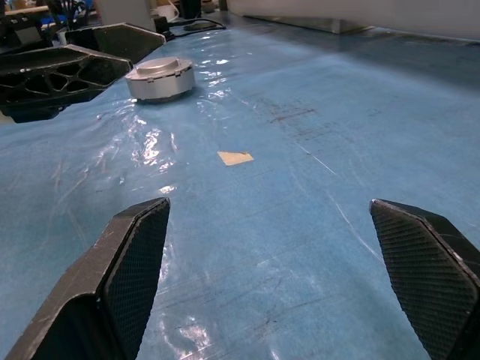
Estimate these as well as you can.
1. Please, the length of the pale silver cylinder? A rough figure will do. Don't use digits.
Three inches.
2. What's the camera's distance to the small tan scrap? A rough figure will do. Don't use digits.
Ten inches.
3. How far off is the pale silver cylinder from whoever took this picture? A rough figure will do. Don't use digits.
Fourteen inches.
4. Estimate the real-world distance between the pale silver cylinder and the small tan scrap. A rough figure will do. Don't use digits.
Seven inches.
